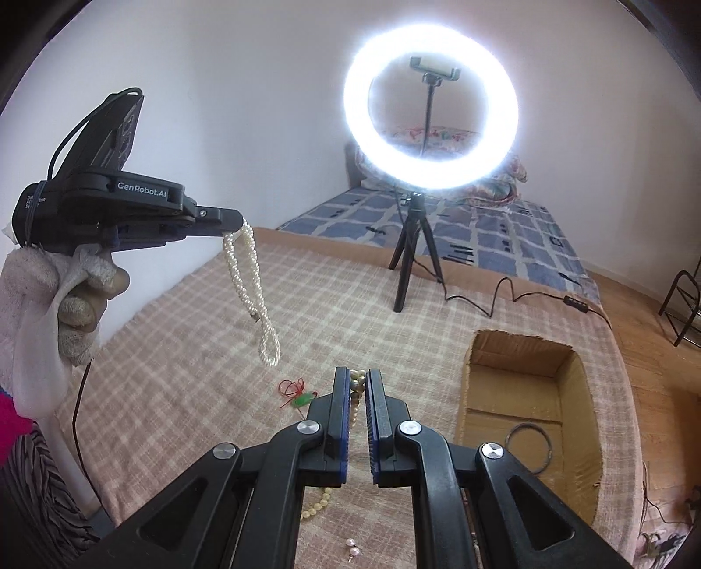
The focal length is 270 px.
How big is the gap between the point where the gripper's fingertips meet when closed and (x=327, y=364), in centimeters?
24.7

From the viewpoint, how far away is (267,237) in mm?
700

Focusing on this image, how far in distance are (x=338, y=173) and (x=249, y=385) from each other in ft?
3.32

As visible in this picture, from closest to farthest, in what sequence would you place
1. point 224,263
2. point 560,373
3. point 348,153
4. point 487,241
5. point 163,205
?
point 163,205 < point 560,373 < point 224,263 < point 487,241 < point 348,153

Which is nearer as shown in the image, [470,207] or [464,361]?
[464,361]

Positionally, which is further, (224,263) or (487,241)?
(487,241)

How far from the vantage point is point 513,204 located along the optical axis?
1.13 meters

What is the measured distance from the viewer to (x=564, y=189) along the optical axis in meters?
1.09

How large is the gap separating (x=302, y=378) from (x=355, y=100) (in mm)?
420

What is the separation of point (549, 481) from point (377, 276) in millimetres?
469

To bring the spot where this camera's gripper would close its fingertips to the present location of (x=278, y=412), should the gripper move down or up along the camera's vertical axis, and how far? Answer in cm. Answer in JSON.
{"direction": "down", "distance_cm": 9.7}

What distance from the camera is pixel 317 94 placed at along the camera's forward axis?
0.76 meters

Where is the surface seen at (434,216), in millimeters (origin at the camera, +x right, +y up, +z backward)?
(288, 307, -881)

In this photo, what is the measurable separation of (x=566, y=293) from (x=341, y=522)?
25.27 inches

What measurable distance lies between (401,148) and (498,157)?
150mm

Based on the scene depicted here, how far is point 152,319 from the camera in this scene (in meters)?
0.44

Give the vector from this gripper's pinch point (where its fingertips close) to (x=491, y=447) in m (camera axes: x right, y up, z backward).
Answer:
(0.038, -0.004, 0.068)

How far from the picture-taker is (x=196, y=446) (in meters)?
0.26

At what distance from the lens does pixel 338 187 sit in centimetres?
112.0

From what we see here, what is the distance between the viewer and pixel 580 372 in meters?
0.25

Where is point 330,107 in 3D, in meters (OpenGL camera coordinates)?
(-0.089, 0.778, -0.856)

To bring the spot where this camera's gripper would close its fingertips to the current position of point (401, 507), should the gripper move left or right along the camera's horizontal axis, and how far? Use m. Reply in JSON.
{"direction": "right", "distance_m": 0.048}

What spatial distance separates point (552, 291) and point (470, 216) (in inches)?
20.35

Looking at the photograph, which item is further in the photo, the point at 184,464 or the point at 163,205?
the point at 184,464

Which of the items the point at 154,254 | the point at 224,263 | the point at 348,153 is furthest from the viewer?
the point at 348,153

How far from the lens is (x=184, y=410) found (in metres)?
0.30

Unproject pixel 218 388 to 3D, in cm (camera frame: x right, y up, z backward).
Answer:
(-18.6, -11.7, -33.1)
